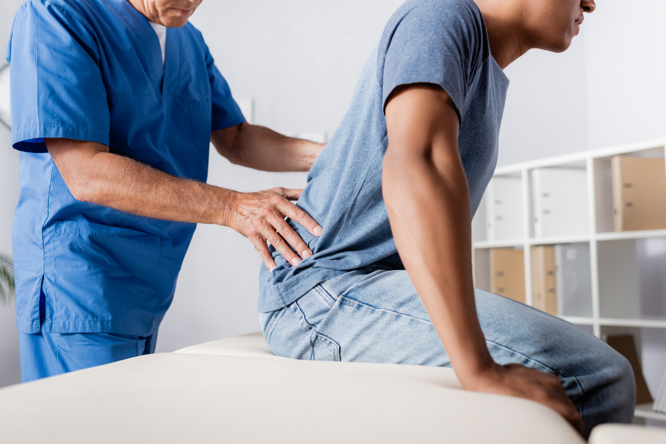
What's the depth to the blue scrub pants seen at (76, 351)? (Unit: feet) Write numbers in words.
Five feet.
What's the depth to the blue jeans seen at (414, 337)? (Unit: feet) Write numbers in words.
Three feet.
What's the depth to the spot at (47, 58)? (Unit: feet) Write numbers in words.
Five feet.
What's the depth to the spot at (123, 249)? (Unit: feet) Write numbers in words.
Five feet.
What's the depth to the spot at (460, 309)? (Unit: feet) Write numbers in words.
Three feet.
